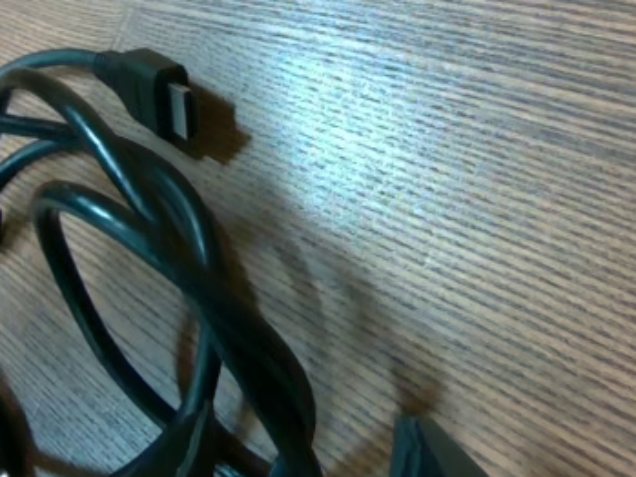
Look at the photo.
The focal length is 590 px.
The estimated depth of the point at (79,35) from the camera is 8.2 in.
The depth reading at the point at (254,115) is 6.3 in.
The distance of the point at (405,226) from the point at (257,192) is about 1.7 in.
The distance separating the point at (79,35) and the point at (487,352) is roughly 6.9 in.
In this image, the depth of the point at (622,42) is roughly 4.6 in.
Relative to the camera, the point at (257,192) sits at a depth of 6.1 in.
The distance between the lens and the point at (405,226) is 5.2 in.
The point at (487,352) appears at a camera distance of 4.7 in.
